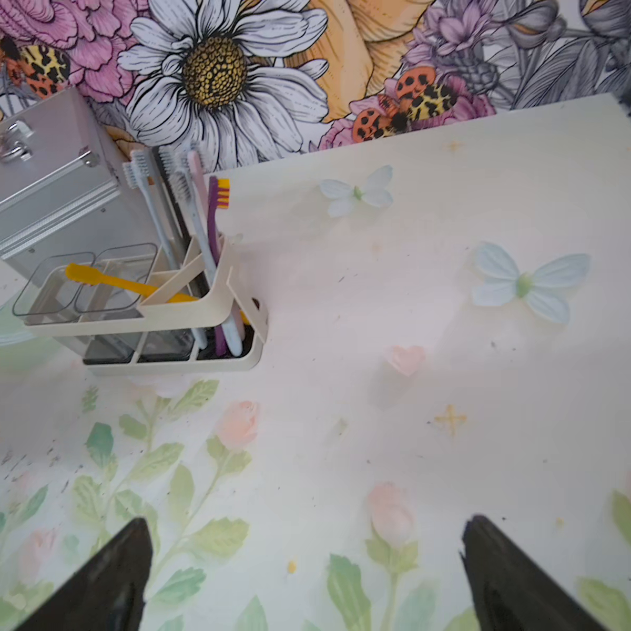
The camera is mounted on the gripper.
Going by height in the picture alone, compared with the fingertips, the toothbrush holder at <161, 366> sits higher.
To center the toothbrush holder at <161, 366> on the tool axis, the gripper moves 16.9 centimetres left and 12.8 centimetres down.
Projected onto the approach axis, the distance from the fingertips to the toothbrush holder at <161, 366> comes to 27.9 centimetres.
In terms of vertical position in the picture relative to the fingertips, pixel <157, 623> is further down.
